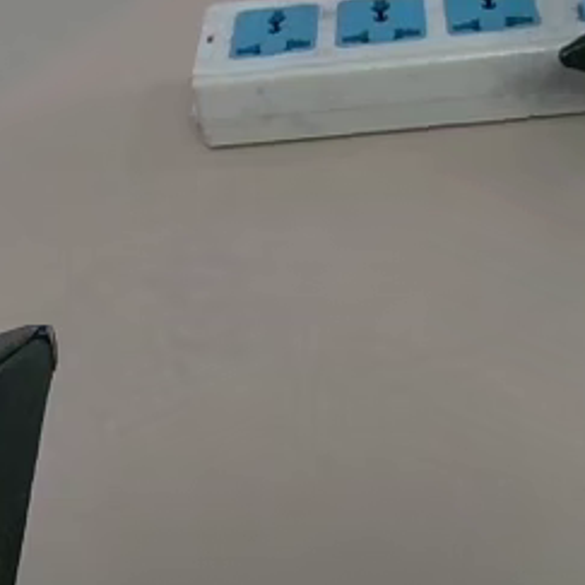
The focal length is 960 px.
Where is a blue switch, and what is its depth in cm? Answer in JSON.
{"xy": [485, 8], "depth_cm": 35.2}
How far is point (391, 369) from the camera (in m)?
0.29
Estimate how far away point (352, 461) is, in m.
0.27
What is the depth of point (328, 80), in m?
0.35
